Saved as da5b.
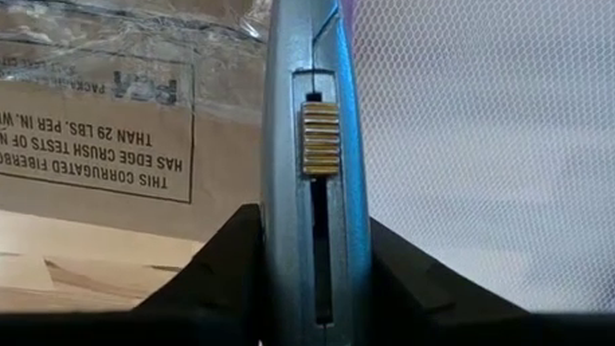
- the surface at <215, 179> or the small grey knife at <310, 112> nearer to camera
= small grey knife at <310, 112>
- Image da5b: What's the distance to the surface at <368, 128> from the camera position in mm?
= 277
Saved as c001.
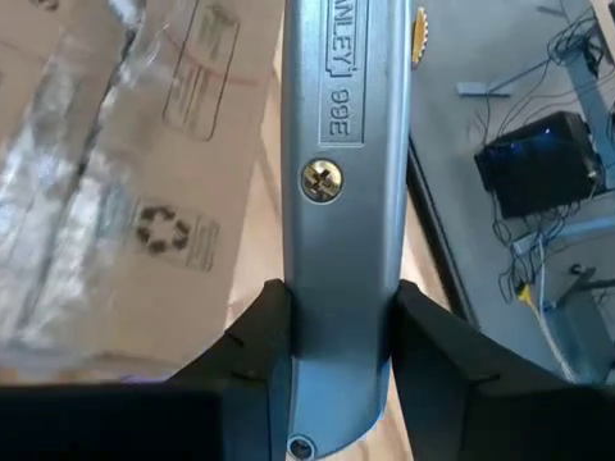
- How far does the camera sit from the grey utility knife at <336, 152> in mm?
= 92
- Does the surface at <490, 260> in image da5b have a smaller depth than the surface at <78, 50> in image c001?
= No
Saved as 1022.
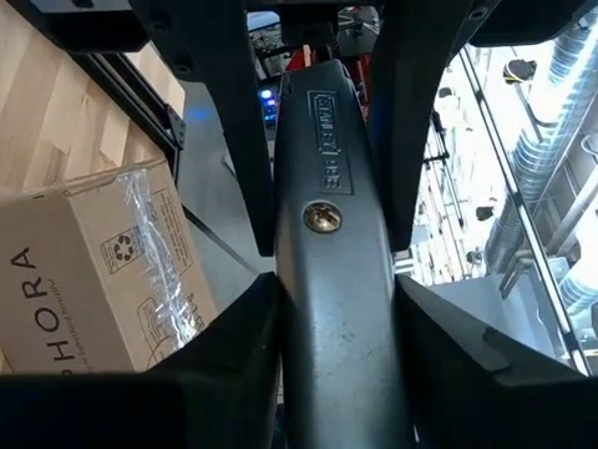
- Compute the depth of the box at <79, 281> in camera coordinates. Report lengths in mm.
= 327
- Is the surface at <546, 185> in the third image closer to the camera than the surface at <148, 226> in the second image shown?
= No
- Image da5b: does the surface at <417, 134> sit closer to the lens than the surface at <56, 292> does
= Yes
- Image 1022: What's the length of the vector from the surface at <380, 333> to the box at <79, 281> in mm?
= 310
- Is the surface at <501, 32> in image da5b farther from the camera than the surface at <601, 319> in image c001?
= No
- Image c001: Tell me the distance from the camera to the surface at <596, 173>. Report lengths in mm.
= 2033
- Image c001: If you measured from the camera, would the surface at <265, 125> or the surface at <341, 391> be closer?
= surface at <341, 391>
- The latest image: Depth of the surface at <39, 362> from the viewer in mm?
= 358
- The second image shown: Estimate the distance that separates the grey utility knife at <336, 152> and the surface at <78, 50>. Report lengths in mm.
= 172
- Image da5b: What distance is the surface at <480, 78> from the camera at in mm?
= 256
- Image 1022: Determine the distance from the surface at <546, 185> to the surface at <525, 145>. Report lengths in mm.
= 525
